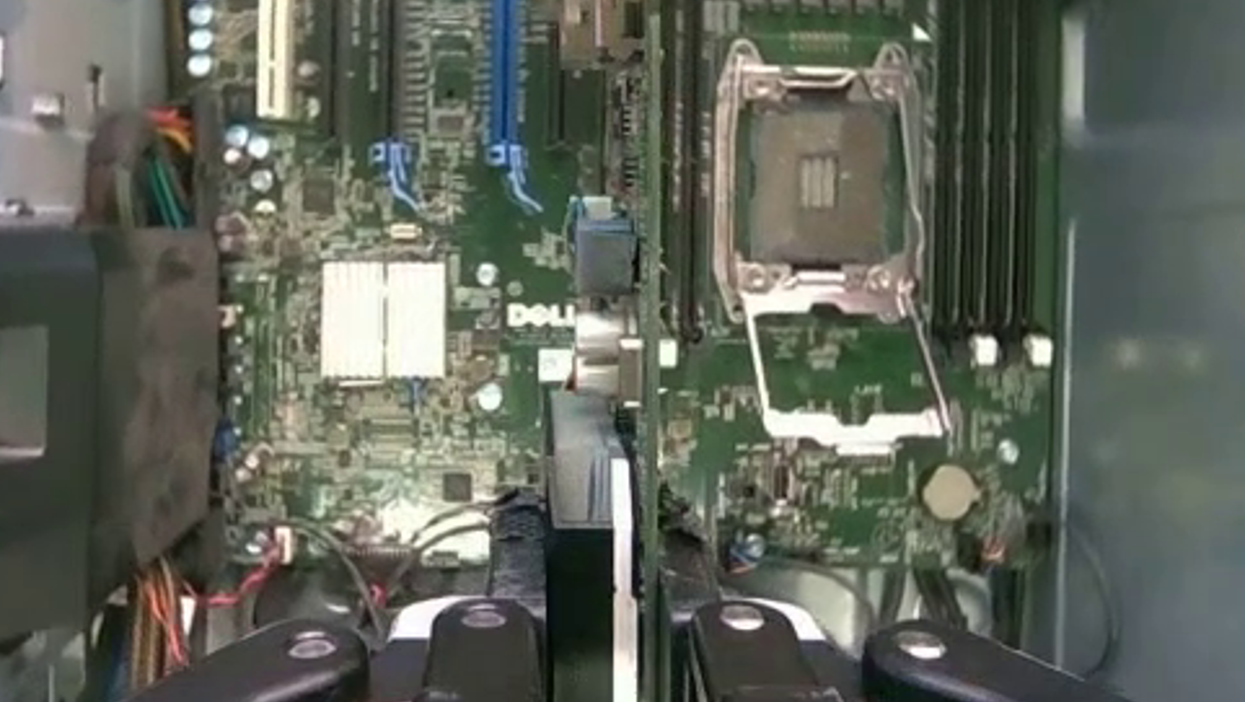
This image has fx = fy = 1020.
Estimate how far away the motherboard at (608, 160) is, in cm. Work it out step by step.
Real size ≈ 30.6 cm
Endpoints: (220, 166), (1054, 154)
Size in the image = √((1054 - 220)² + (166 - 154)²) = 834 px
Distance = focal length · real size / size in the image = 1020 · 30.6 / 834 = 37.4 cm
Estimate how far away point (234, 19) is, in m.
0.368
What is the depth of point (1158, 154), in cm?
32.2
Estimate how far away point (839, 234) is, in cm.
37.3
